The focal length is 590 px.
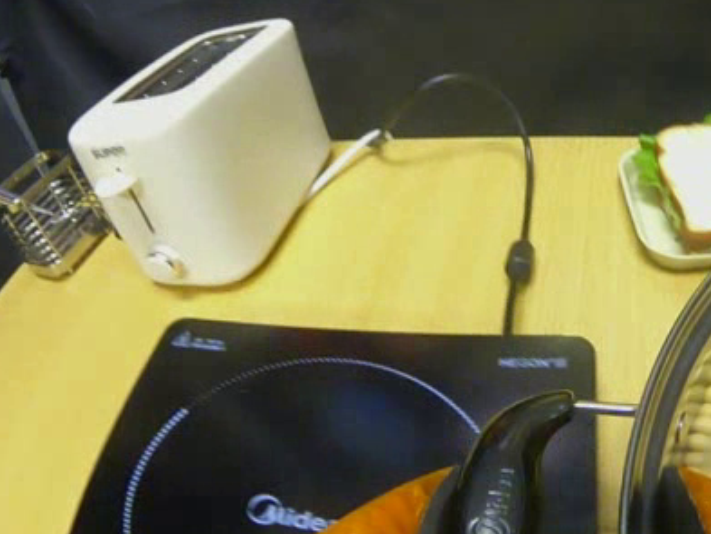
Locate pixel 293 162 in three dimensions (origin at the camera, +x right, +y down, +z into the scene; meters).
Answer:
(-0.057, -0.099, 0.495)

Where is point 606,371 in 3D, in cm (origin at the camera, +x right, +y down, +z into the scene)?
(13.4, 6.8, 29.1)

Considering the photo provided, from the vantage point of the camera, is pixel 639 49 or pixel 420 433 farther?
pixel 639 49

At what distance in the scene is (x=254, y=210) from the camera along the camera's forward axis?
0.439 metres

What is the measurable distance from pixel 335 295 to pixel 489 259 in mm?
111

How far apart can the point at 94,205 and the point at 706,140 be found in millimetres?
565

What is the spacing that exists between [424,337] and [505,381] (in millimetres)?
52

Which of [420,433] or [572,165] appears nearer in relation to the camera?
[420,433]

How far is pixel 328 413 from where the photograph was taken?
0.890 ft

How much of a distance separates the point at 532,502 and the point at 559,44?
49.6 cm

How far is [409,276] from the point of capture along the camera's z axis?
0.401 m

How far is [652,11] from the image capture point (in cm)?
43.2

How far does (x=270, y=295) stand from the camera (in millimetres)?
426

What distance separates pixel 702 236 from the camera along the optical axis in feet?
1.023

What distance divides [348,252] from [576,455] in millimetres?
259

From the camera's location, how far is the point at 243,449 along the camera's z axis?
268 mm

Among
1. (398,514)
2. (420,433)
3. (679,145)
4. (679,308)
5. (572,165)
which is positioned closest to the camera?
(398,514)

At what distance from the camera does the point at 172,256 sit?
0.423 m

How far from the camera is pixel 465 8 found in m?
0.491

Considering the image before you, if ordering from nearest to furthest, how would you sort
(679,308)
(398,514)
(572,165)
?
1. (398,514)
2. (679,308)
3. (572,165)

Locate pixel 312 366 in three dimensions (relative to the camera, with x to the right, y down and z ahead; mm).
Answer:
(-25, 57, 298)

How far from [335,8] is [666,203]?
386mm
